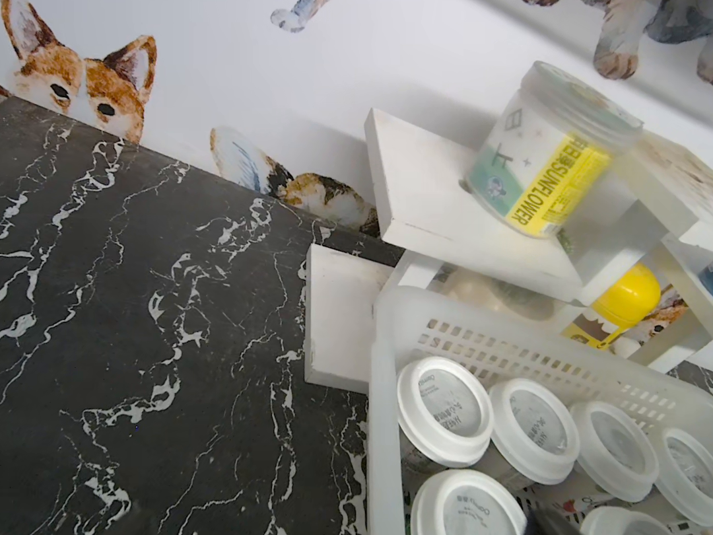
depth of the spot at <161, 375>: 313 mm.
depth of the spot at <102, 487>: 251 mm.
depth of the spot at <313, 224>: 510 mm.
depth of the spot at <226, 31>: 436 mm.
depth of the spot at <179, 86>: 468 mm.
